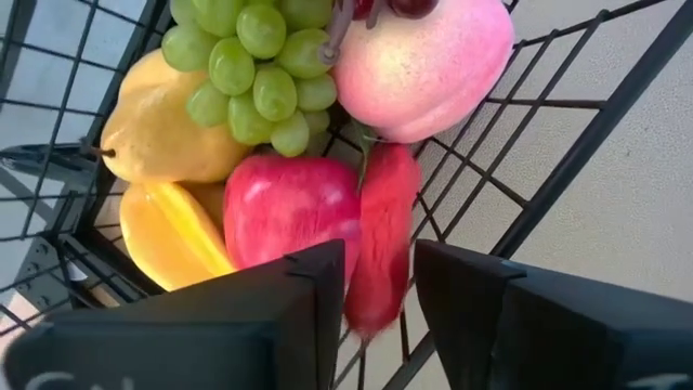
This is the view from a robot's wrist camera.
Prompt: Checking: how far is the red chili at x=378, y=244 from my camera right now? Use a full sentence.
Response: The distance between the lens and the red chili at x=378, y=244 is 129 mm.

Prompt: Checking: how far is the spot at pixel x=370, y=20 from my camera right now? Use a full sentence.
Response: The distance between the lens and the spot at pixel x=370, y=20 is 127 mm.

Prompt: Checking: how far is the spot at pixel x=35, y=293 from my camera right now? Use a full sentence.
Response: The distance between the lens and the spot at pixel x=35, y=293 is 280 mm.

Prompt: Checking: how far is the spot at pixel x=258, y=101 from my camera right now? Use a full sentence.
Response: The distance between the lens and the spot at pixel x=258, y=101 is 134 mm.

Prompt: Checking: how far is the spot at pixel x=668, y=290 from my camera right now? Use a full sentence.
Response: The distance between the lens and the spot at pixel x=668, y=290 is 196 mm.

